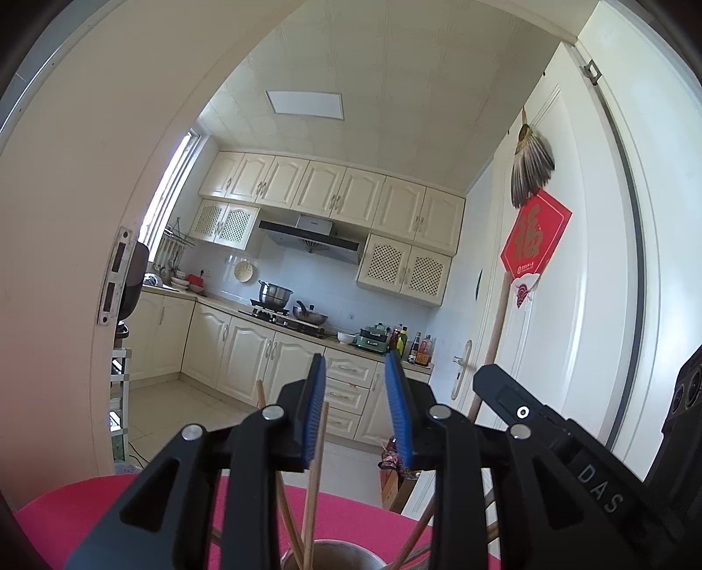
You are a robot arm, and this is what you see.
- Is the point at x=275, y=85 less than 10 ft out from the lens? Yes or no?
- yes
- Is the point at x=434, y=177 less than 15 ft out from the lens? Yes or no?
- yes
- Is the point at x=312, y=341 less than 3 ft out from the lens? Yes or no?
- no
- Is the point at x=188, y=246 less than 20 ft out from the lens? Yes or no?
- yes
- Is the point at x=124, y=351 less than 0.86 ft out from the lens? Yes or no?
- no
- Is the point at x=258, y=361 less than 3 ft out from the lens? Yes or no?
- no
